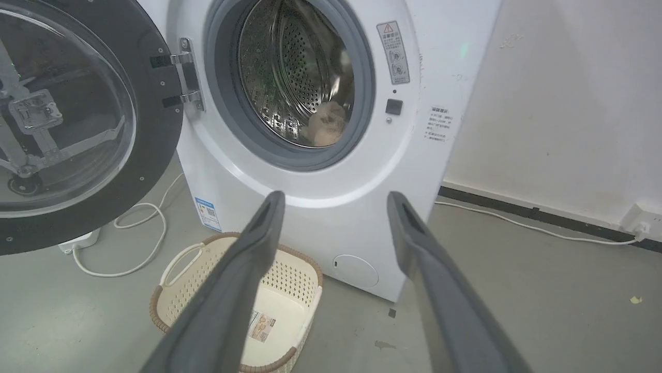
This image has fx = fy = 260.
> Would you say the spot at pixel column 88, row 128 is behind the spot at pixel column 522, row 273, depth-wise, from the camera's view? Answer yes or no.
No
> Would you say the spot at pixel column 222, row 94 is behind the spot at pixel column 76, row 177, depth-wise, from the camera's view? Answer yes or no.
Yes
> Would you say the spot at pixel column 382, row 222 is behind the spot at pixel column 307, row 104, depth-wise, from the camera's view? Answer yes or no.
No
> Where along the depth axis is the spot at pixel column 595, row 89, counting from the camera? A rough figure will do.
66 centimeters
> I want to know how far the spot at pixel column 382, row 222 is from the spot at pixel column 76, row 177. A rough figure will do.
51 centimeters
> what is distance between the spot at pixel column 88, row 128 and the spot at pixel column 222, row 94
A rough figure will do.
23 centimeters
